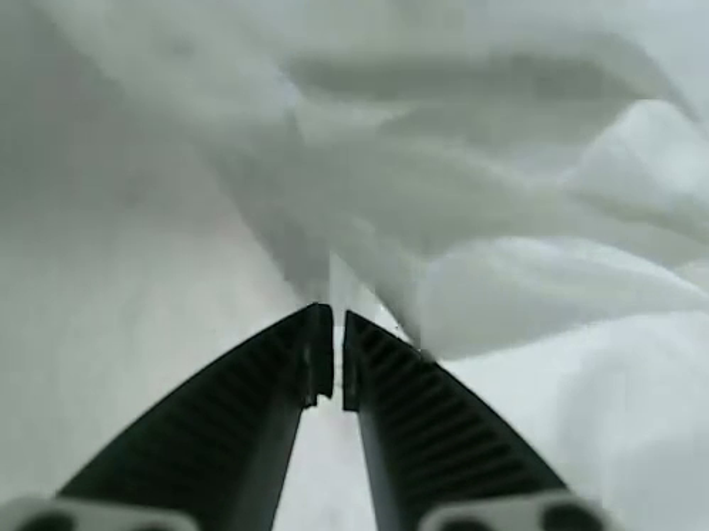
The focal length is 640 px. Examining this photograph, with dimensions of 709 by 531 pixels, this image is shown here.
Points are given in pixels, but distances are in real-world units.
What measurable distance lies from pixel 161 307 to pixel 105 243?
2.1 cm

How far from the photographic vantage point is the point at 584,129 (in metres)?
0.134

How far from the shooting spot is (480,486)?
0.087 metres

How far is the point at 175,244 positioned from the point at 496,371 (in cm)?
8.4

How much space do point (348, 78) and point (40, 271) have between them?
0.089m

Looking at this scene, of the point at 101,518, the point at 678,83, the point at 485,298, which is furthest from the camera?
the point at 485,298

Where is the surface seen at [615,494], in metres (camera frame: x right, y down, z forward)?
(0.071, 0.062, 0.175)

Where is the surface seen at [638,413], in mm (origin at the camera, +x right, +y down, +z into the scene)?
(73, 38, 165)

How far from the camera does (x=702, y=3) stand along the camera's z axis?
4.80 inches

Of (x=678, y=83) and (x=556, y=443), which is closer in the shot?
(x=678, y=83)

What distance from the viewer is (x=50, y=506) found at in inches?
3.11

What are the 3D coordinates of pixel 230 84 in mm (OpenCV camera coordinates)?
(-26, -38, 134)

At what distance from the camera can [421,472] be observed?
0.090m

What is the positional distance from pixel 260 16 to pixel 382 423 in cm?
8.2

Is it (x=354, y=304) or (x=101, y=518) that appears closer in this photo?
(x=101, y=518)

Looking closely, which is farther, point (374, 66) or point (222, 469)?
point (374, 66)

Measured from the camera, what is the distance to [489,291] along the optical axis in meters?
0.154

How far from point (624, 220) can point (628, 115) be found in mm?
25

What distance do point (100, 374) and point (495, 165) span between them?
0.115 meters

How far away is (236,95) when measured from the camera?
135mm

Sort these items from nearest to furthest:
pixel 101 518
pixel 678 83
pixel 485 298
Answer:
pixel 101 518 → pixel 678 83 → pixel 485 298

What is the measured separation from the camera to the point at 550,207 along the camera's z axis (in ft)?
0.470

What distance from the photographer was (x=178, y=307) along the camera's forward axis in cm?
16.1
